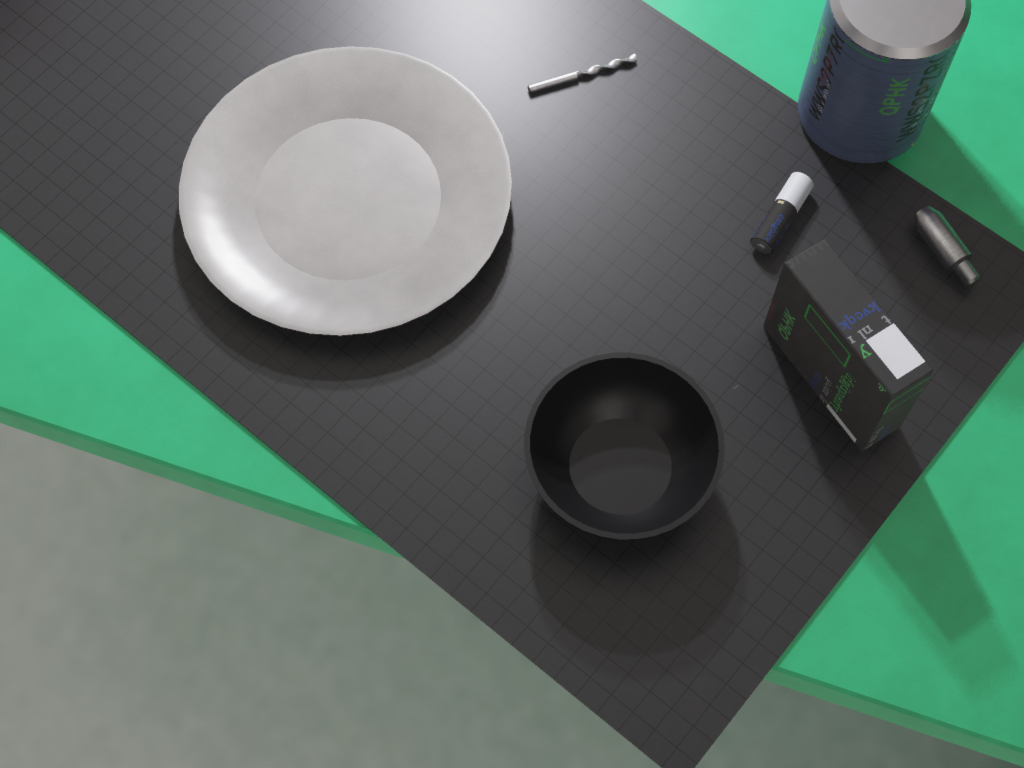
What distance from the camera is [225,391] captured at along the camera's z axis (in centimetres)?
84.2

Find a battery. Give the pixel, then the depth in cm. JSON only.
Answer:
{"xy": [782, 213], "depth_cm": 86.8}

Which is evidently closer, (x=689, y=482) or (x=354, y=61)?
(x=689, y=482)

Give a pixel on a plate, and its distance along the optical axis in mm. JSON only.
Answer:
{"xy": [345, 190], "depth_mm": 887}

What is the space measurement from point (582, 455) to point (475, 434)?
0.192 ft

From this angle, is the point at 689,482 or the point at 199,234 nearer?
the point at 689,482

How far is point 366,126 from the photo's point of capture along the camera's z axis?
35.59 inches

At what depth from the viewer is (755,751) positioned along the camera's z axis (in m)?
1.608

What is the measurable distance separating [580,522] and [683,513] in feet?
0.180

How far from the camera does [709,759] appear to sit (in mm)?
1605

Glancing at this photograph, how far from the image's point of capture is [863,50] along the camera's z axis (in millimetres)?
803

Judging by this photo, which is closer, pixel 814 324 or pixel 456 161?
pixel 814 324

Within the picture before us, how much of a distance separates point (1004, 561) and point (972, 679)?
0.066 m

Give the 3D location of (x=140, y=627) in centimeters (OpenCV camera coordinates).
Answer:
(-39.8, 26.1, 166.3)

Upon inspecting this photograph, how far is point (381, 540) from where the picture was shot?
0.816 m

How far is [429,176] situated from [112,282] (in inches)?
7.41

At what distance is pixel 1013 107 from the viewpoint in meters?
0.914

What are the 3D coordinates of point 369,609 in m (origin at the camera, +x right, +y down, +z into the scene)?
(-0.153, 0.242, 1.670)

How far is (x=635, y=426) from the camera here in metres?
0.828
